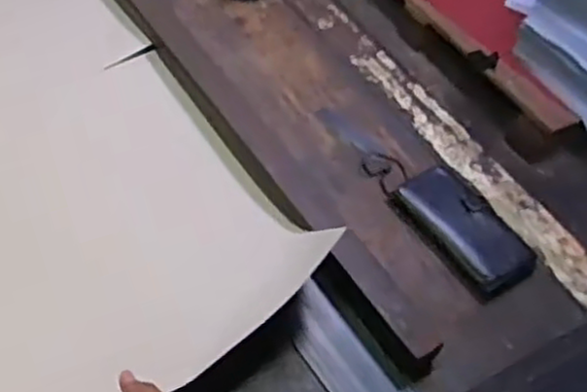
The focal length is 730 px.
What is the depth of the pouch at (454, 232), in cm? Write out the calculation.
Edges: (414, 176), (517, 283)
Real span ≈ 16.4 cm
Span in pixels = sqrt((517 - 414)^2 + (283 - 176)^2) = 149 px
Depth = focal length * real span / span in pixels = 730 * 16.4 / 149 = 80.3 cm
